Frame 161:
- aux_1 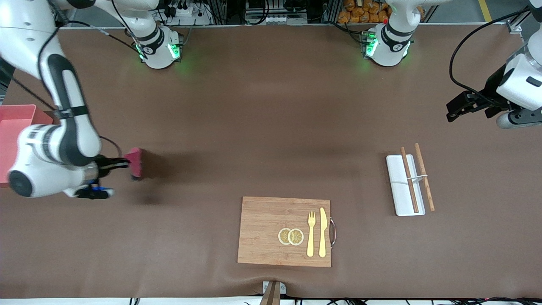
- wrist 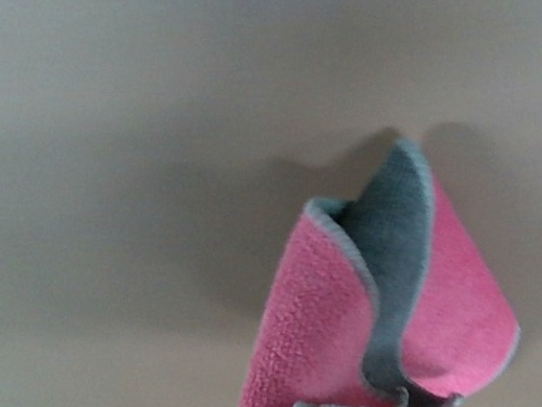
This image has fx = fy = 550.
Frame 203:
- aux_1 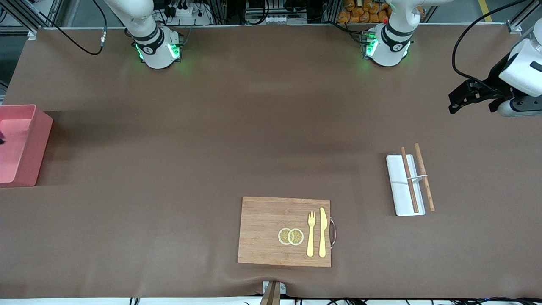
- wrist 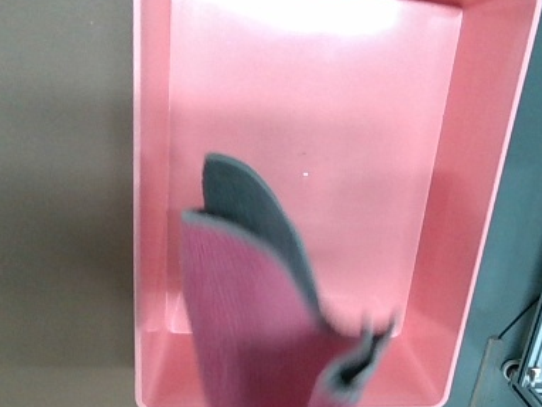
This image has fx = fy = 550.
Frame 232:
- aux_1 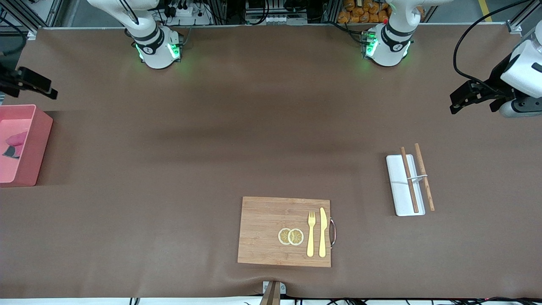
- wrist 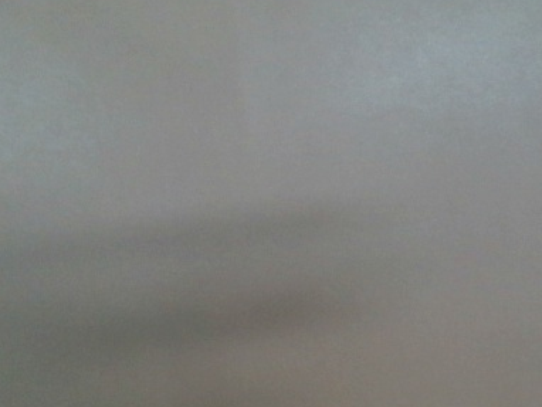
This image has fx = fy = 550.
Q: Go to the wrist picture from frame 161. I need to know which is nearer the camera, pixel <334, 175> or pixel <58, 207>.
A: It looks like pixel <334, 175> is nearer.
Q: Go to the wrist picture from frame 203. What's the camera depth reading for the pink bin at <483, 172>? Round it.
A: The depth is 0.39 metres.
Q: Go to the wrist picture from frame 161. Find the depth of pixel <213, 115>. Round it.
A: About 0.25 metres.
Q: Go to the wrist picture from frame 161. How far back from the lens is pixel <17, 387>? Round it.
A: Somewhere near 0.39 metres.
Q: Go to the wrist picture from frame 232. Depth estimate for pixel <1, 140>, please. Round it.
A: The depth is 0.69 metres.
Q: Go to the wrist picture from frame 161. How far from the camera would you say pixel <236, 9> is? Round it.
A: 0.22 metres from the camera.
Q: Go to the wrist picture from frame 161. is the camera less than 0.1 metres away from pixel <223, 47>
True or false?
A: False
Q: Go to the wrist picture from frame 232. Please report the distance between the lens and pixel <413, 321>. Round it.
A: Pixel <413, 321> sits about 0.64 metres away.
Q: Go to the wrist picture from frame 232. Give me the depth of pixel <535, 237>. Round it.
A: The depth is 0.61 metres.
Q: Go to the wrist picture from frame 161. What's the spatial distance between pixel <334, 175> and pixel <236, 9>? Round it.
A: The distance is about 0.08 metres.
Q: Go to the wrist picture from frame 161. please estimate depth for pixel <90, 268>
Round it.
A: The depth is 0.31 metres.
